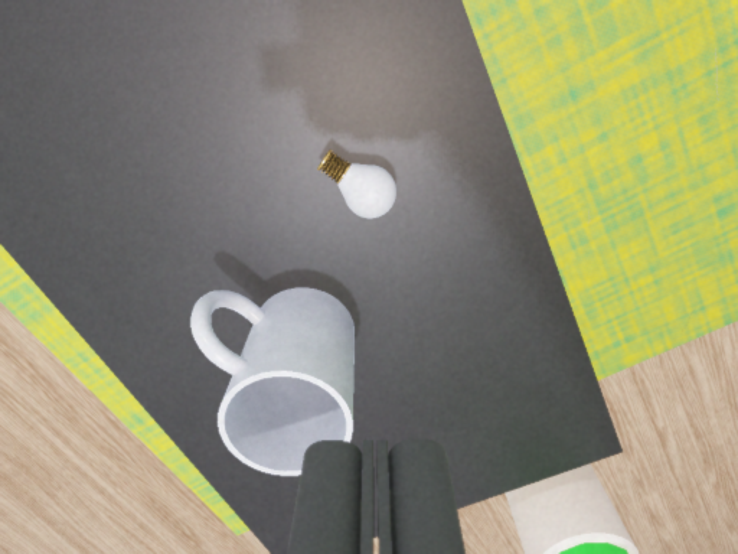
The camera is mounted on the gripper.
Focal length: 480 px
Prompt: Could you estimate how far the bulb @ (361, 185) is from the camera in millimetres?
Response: 260

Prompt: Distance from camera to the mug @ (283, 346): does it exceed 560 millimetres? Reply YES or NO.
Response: NO

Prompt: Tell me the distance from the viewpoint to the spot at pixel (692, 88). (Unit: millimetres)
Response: 268

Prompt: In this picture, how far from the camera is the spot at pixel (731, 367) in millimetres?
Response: 1184

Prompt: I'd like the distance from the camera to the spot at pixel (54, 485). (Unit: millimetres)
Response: 1320

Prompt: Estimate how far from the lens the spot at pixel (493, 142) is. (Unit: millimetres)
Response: 277

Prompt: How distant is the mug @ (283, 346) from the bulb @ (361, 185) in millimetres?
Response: 95

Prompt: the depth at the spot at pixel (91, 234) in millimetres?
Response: 297

